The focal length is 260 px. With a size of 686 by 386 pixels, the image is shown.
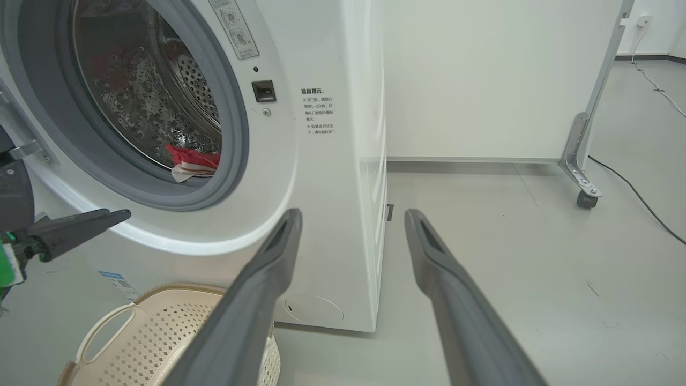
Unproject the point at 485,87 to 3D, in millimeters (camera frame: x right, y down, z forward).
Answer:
(405, -348, 722)

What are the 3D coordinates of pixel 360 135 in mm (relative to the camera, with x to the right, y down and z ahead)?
(21, -82, 280)

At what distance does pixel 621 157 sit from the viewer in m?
0.907

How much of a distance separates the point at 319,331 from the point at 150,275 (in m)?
0.347

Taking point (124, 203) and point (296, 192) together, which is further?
point (124, 203)

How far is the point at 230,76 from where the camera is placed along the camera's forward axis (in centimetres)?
26.9

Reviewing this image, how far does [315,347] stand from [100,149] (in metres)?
0.505

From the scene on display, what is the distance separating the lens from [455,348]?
66mm

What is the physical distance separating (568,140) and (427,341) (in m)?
0.749

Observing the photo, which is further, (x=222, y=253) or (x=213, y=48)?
(x=222, y=253)

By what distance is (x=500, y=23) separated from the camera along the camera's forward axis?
0.630 meters

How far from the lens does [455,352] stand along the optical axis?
6.6cm

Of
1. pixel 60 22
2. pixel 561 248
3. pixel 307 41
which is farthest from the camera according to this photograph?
pixel 561 248

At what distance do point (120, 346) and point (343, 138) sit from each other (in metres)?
0.511

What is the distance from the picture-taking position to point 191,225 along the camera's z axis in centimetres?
41.3

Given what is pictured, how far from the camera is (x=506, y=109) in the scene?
748 mm

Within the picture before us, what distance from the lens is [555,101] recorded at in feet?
2.325

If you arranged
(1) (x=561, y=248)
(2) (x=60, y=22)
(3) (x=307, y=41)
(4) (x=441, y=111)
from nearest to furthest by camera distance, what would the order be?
(3) (x=307, y=41)
(2) (x=60, y=22)
(1) (x=561, y=248)
(4) (x=441, y=111)

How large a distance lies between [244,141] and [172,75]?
54.4 centimetres

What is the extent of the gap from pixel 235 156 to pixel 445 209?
65.4cm

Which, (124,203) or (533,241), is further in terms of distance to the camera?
(533,241)

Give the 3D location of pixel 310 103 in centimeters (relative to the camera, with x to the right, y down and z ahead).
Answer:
(-3.0, -10.4, 25.3)

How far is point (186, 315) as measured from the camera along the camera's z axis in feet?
1.692
